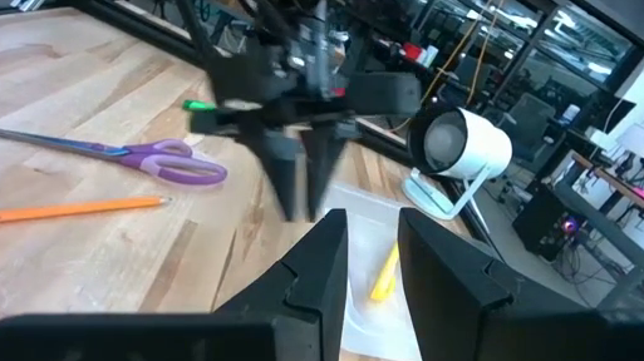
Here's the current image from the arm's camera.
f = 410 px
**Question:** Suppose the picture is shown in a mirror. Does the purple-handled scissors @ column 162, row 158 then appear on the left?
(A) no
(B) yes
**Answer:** (A)

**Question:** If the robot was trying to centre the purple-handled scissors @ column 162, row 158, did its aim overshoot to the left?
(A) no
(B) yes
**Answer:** (A)

